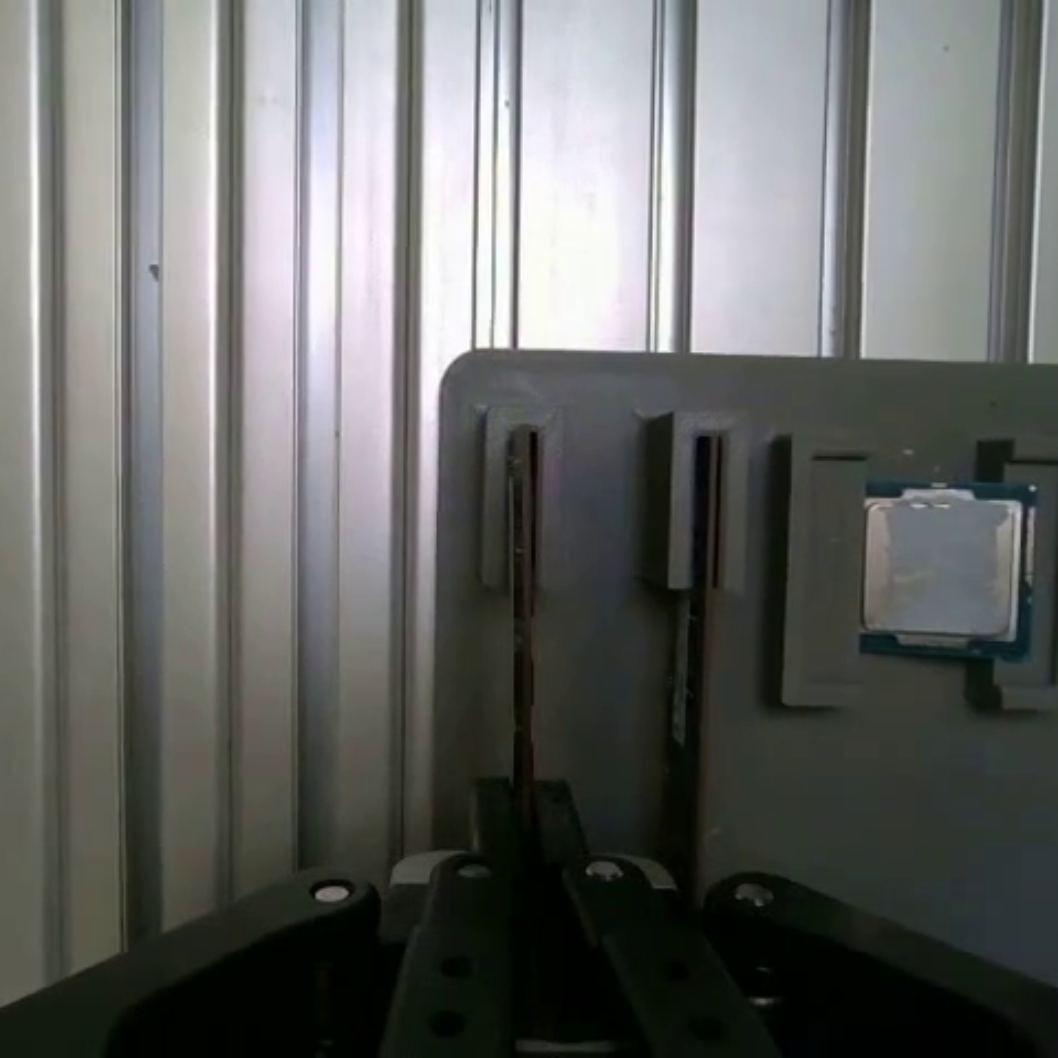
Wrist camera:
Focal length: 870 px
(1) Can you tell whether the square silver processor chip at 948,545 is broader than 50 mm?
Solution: No.
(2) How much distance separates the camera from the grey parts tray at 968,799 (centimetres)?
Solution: 19.4 cm.
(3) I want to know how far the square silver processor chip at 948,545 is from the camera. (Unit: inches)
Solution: 7.2 in.
